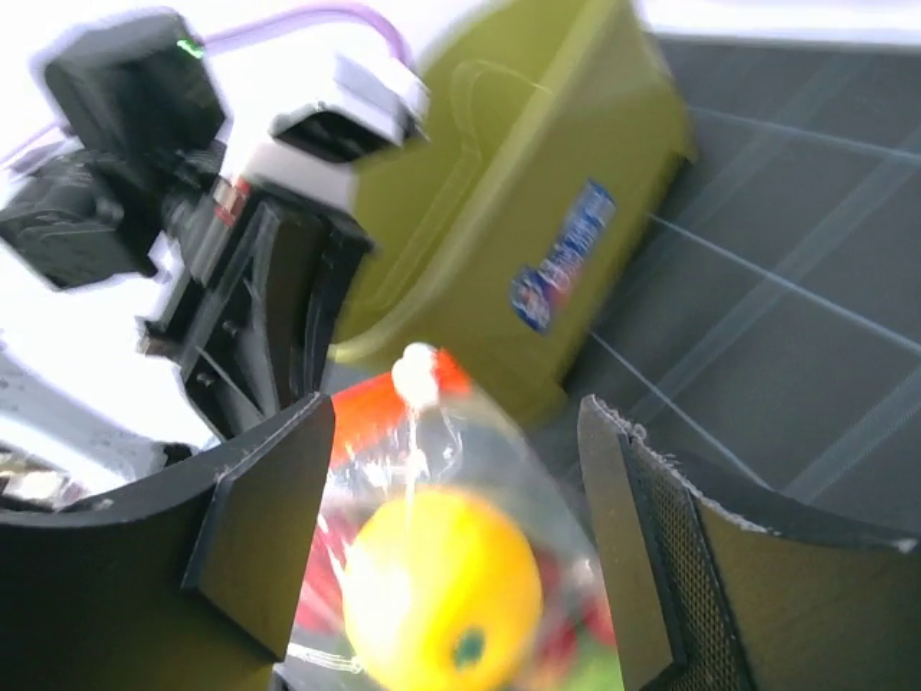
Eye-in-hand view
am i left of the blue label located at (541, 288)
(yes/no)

Yes

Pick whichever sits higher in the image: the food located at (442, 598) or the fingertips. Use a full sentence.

The fingertips are higher in the image.

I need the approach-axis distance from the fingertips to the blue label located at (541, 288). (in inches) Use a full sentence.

Measured along the approach axis, the fingertips are short of the blue label located at (541, 288) by 8 in.

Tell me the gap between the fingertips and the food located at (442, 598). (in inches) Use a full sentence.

The straight-line distance between the gripper tips and the food located at (442, 598) is 3 in.

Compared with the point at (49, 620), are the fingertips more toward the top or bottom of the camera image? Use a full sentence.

The fingertips are nearer the top of the camera image than the point at (49, 620).

